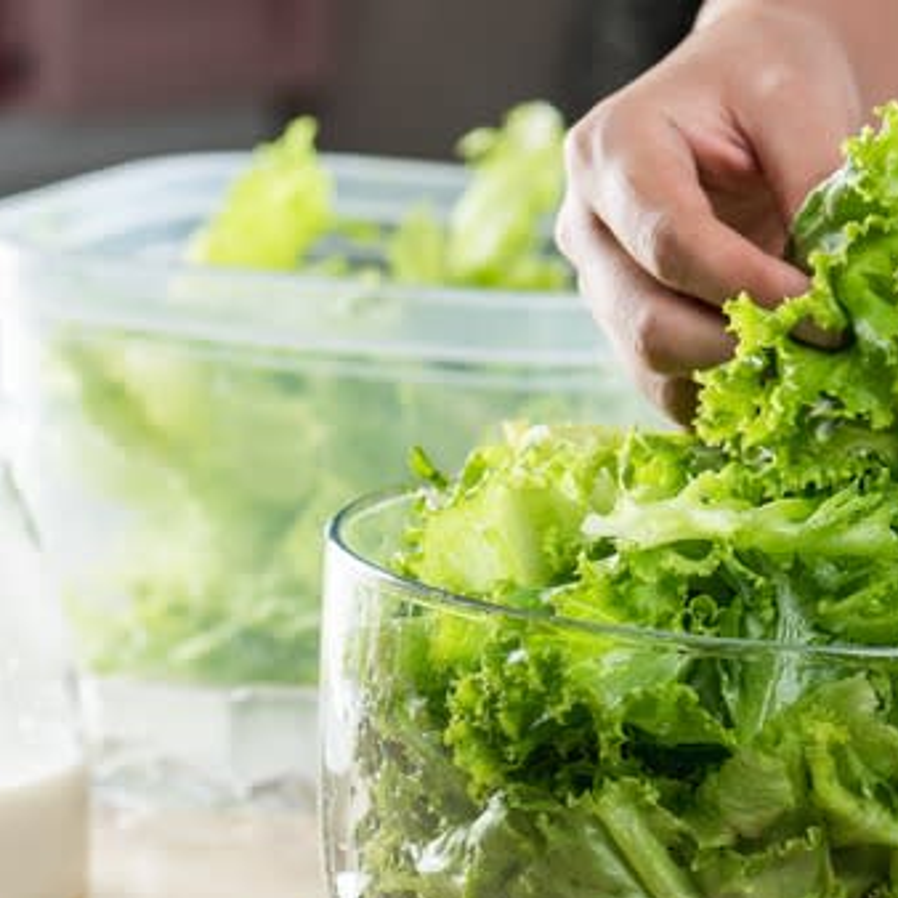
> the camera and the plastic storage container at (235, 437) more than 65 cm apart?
yes
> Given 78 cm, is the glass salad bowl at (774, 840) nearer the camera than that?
no
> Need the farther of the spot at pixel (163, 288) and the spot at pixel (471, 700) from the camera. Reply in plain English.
The spot at pixel (163, 288), by depth.
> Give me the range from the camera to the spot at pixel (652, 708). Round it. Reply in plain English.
Maybe 104 cm.
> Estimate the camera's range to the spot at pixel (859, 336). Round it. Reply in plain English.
110 cm.
